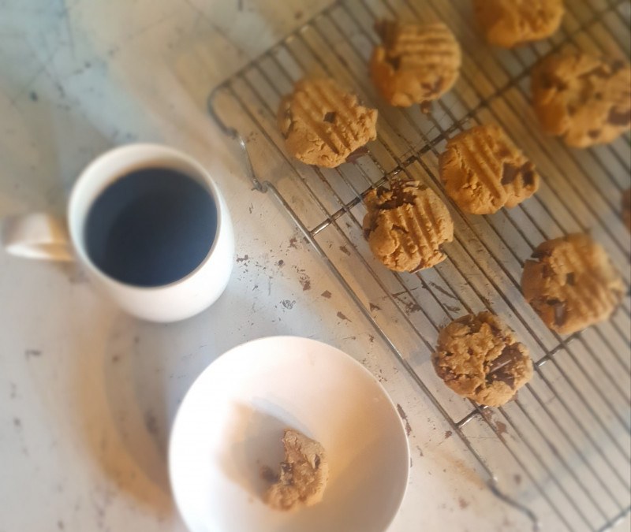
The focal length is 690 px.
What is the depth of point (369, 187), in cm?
42.8
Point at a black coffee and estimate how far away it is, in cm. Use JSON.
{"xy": [151, 228], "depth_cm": 40.1}
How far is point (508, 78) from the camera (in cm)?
36.7
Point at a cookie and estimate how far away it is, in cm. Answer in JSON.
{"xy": [486, 171], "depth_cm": 39.0}
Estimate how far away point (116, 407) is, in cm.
43.0
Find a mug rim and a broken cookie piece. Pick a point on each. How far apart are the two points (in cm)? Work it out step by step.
Mug rim: pixel (114, 177), depth ≈ 37.9 cm
Broken cookie piece: pixel (299, 473), depth ≈ 40.7 cm
Gap in the image plane ≈ 19.9 cm
Depth gap = 40.7 - 37.9 = 2.8 cm
Straight-line distance = sqrt(gap in the image plane^2 + depth gap^2) = sqrt(19.9^2 + 2.8^2) = 20.1 cm
